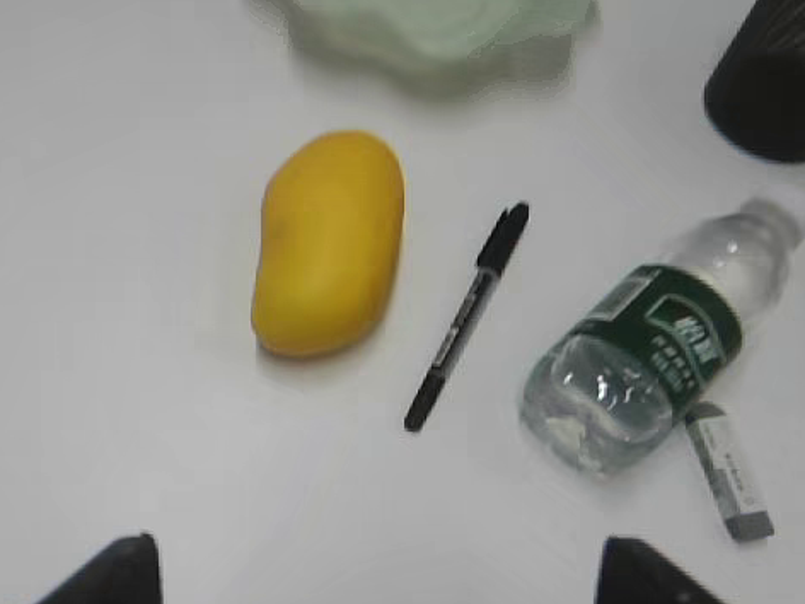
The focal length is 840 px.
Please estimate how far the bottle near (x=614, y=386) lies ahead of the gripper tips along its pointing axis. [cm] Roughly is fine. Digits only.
21
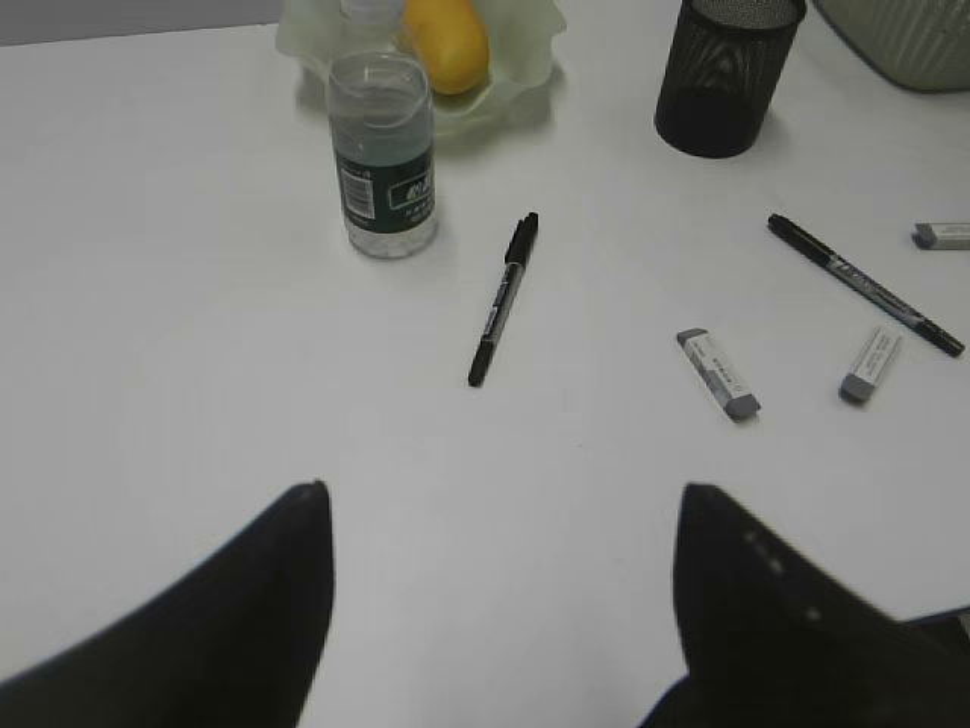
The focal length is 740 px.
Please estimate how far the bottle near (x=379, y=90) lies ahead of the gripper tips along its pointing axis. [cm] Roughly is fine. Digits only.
31
